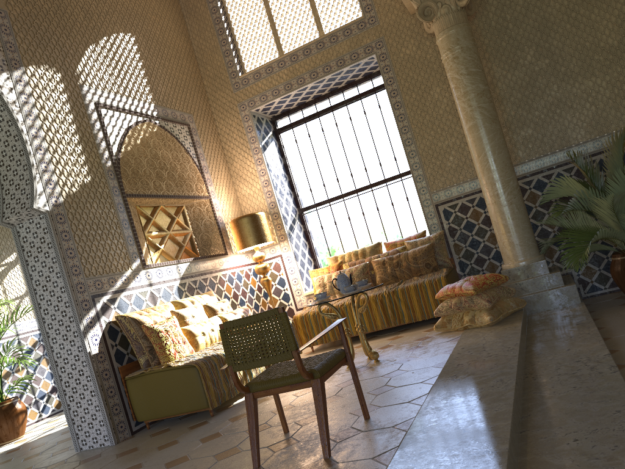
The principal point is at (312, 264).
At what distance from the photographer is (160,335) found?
716cm

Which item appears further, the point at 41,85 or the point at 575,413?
the point at 41,85

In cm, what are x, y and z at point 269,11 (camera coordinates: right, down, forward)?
(-88, -518, 1109)

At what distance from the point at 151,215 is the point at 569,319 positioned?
6688mm

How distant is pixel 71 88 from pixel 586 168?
25.3ft

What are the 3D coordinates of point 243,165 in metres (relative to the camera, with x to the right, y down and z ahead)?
(-1.46, -2.09, 11.41)

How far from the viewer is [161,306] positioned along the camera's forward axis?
8.10 m

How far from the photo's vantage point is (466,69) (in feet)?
28.5

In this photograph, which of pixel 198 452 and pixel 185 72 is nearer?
pixel 198 452

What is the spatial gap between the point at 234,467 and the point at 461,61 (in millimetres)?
7142

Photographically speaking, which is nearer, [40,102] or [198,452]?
[198,452]

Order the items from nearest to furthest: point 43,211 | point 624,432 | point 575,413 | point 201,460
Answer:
point 624,432, point 575,413, point 201,460, point 43,211

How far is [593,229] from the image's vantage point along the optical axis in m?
7.44

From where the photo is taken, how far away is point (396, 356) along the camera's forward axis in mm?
7160

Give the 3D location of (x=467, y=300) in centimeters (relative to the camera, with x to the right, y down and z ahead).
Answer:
(218, 50, 758)

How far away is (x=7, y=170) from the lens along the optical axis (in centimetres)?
708

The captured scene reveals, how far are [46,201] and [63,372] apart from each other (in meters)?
2.23

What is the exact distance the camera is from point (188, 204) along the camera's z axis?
33.5 ft

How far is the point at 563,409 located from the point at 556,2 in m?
7.50

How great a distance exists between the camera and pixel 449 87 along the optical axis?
9.68m

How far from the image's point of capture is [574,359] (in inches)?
211

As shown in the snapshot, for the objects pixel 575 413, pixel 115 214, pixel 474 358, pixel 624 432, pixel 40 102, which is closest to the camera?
pixel 624 432

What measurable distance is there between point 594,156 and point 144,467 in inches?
322
